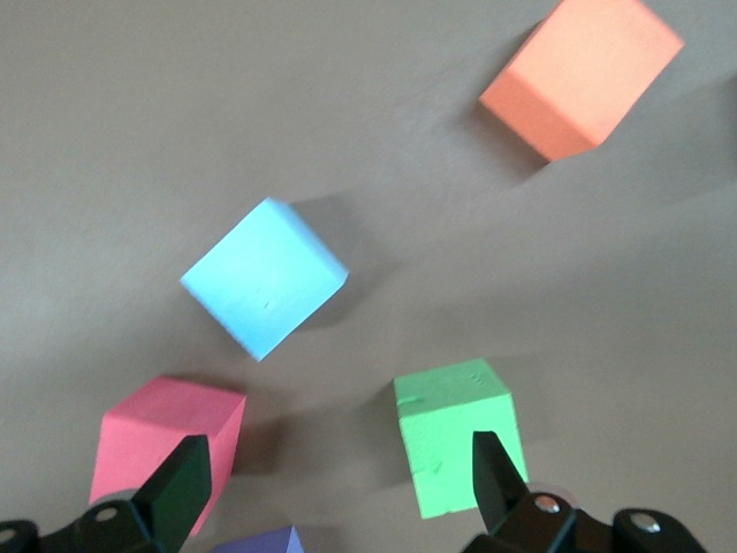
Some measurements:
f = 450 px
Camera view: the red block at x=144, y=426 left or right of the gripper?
left

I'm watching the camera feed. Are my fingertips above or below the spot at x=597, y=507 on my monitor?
above

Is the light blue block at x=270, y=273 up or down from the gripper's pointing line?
up

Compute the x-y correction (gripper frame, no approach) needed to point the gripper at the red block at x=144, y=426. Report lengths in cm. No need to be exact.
left: 11 centimeters / down: 3 centimeters

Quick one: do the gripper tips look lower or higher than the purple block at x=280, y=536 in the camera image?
higher

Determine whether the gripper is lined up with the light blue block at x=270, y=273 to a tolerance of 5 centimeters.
no

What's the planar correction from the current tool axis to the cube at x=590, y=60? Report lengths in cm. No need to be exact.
right: 12 centimeters / up: 16 centimeters

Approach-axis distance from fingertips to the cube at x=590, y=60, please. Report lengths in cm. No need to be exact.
7 centimeters

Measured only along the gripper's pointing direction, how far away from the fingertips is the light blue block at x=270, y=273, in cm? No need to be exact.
7 centimeters

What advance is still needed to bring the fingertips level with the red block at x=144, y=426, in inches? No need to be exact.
3 inches

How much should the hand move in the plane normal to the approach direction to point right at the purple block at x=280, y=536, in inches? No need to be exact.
left: 2 inches / down: 5 inches

